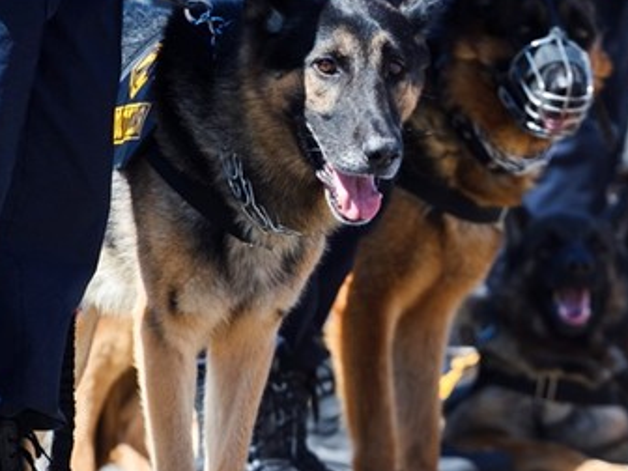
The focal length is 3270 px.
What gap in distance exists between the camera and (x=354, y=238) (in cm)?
709

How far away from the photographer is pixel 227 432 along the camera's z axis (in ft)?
20.6

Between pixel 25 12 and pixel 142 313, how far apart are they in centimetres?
116

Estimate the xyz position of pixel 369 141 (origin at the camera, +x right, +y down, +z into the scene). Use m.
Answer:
(0.10, -0.17, 5.76)

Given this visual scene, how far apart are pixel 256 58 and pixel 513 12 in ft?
6.22

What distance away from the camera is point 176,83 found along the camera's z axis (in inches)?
250

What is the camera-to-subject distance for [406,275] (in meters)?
7.80

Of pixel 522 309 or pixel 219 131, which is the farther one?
pixel 522 309

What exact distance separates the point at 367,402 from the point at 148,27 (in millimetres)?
1274

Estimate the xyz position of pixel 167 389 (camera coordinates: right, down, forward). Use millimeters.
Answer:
(-271, 285, 6049)

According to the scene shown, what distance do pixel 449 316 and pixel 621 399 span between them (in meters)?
2.31

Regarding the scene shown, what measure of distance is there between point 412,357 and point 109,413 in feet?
2.47

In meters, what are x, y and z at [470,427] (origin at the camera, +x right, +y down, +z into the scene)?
(0.44, 0.54, 9.28)

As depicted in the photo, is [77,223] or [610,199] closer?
[77,223]

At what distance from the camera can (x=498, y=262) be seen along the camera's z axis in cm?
960

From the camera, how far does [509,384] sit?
939 centimetres

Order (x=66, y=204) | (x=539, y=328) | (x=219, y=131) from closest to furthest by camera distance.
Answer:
(x=66, y=204), (x=219, y=131), (x=539, y=328)

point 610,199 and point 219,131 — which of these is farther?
point 610,199

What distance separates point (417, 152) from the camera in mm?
7939

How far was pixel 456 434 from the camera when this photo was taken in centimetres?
929

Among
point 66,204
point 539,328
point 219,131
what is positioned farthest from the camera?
point 539,328

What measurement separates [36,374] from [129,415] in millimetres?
2962

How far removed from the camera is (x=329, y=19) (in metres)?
6.02
